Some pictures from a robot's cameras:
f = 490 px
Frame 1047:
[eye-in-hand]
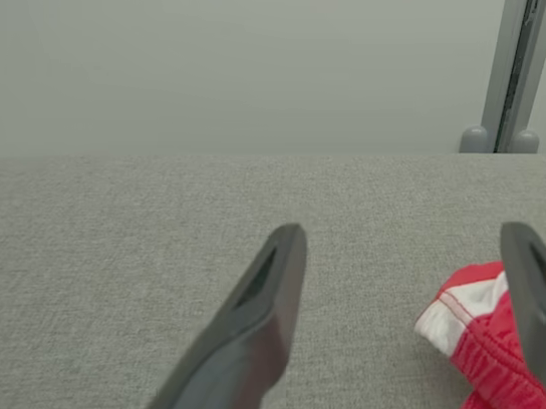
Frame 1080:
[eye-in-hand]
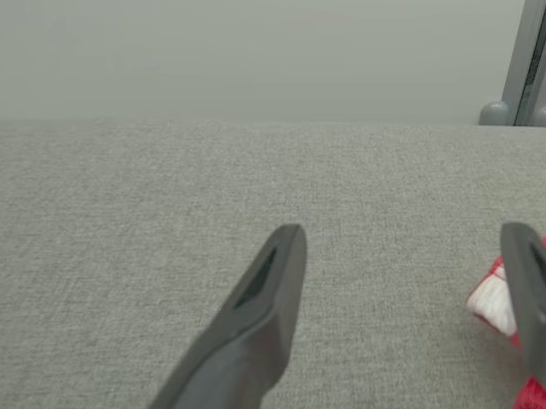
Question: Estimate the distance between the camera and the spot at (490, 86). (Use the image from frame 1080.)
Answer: 619 mm, roughly.

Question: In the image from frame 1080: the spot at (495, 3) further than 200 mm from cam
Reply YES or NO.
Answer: YES

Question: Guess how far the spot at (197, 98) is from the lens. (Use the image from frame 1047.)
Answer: Roughly 680 mm.

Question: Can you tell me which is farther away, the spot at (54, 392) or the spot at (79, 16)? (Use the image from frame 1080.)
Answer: Looks like the spot at (79, 16).

